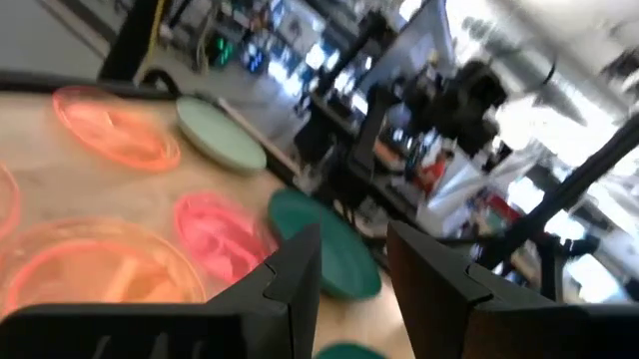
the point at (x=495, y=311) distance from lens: 51 millimeters
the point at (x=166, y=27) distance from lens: 4359 millimeters
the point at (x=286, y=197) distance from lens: 582 millimeters
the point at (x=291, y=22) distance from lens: 4743 millimeters
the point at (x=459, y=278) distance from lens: 66 millimeters
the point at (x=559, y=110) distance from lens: 2750 millimeters
